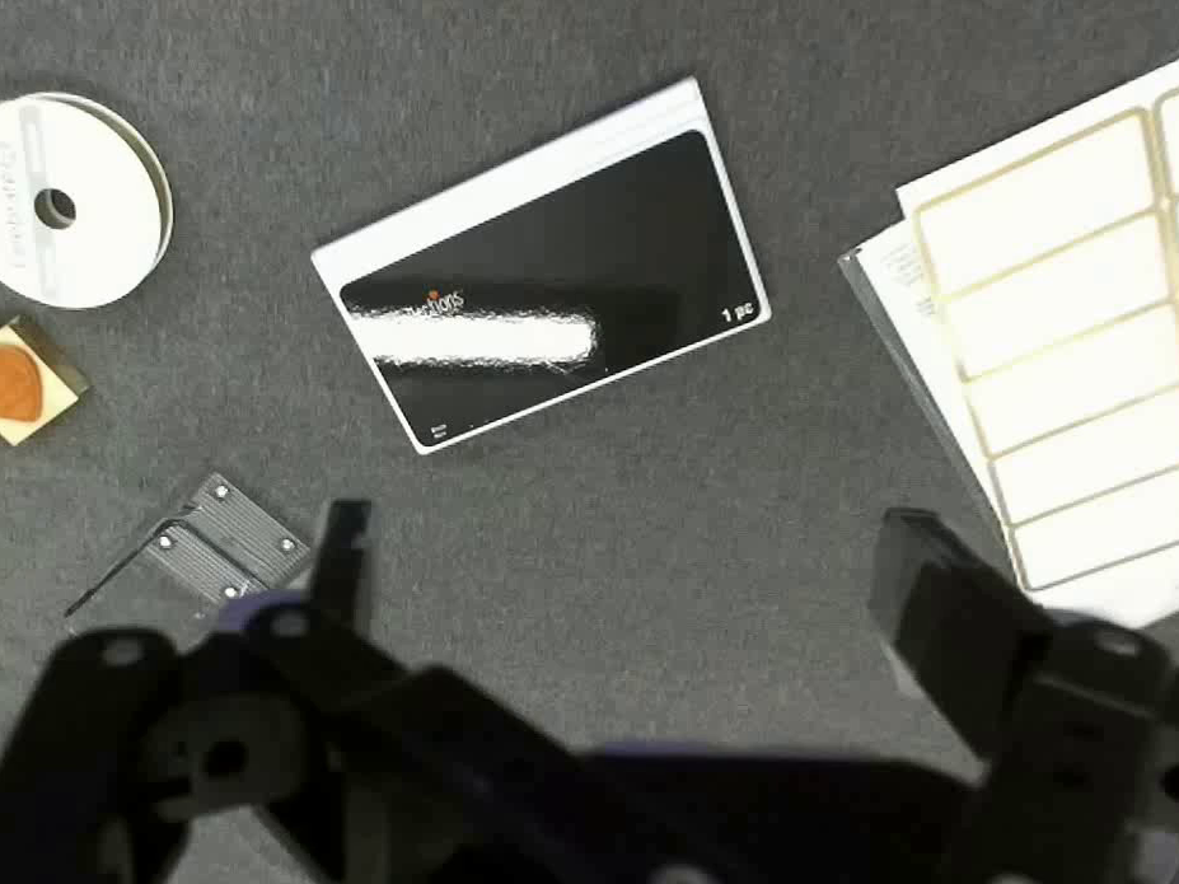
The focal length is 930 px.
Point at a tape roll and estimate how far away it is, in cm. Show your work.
Position in the image: (59, 183)
Edges: (60, 93), (60, 307)
Size in the image = 307 - 93 = 214 px
Real size ≈ 10.2 cm
Depth = focal length * real size / size in the image = 930 * 10.2 / 214 = 44.3 cm
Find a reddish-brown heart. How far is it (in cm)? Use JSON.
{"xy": [1, 389], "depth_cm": 48.7}
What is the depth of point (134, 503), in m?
0.548
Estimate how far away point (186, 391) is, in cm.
51.1
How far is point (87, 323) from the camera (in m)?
0.493
